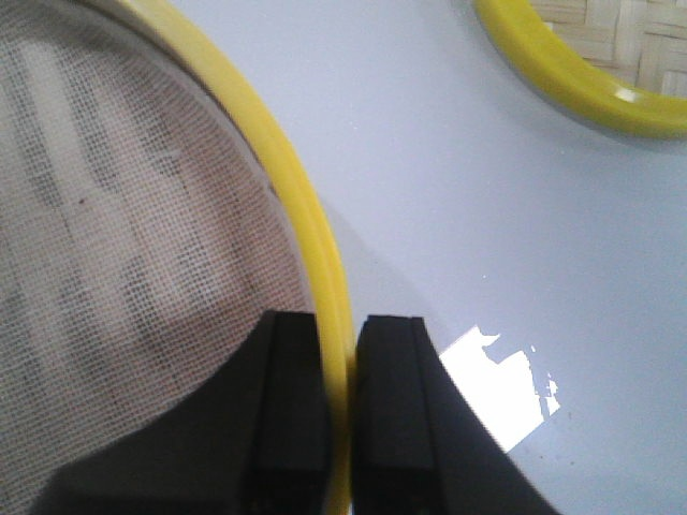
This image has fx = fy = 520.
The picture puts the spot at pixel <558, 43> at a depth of 25.4 centimeters.
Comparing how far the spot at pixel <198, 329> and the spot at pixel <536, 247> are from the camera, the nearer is the spot at pixel <198, 329>.
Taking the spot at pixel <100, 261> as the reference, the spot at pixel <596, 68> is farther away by 10.4 centimeters.
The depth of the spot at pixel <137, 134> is 15.2 centimeters.
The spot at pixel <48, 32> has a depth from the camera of 15.1 centimeters.
